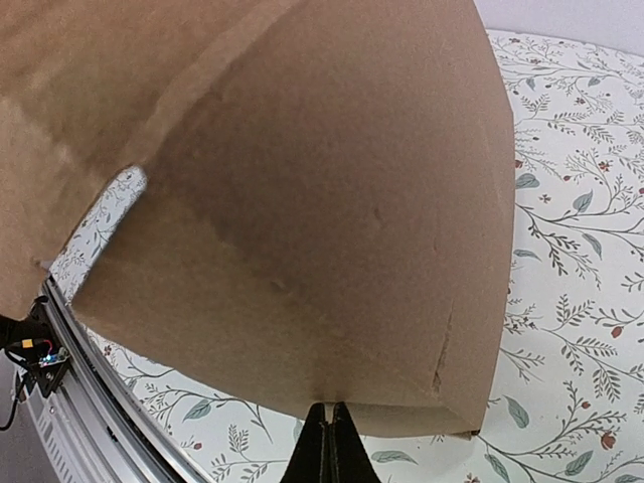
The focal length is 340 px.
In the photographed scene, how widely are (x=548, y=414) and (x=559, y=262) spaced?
11.9 cm

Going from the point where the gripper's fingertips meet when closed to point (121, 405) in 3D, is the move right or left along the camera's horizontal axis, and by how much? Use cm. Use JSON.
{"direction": "left", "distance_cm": 21.7}

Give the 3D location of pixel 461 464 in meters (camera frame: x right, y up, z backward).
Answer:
(0.090, -0.147, -0.179)

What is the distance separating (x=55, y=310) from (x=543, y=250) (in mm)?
643

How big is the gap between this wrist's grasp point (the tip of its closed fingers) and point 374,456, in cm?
14.8

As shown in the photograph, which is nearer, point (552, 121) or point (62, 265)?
point (552, 121)

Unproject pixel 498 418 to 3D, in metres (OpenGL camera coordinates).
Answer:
(0.117, -0.120, -0.188)

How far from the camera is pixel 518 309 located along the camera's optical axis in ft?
0.74

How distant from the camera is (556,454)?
0.16 meters

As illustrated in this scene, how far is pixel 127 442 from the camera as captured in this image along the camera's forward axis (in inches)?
10.27

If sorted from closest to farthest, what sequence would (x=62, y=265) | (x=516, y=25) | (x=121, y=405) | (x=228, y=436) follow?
1. (x=228, y=436)
2. (x=121, y=405)
3. (x=516, y=25)
4. (x=62, y=265)

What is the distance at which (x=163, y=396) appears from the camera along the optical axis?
279mm

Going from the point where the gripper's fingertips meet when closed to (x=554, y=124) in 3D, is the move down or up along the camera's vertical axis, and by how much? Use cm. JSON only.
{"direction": "up", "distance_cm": 18.0}

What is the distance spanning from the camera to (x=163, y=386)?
0.29 meters

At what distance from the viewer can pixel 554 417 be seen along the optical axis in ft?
0.56

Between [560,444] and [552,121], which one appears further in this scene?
[552,121]

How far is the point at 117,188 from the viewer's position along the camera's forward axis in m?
0.55

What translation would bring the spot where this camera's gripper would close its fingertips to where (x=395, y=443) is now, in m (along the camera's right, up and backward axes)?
(0.048, -0.086, -0.108)

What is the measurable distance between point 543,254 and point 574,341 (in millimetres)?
76

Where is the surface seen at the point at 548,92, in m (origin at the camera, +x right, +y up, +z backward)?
(0.280, 0.183, -0.335)

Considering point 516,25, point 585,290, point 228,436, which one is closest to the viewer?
point 585,290

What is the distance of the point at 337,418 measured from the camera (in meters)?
0.08

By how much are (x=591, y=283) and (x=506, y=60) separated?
34.3 centimetres

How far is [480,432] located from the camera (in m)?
0.19

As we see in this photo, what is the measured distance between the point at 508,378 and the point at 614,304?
106mm

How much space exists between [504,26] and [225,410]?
0.66 m

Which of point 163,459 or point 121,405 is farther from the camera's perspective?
point 121,405
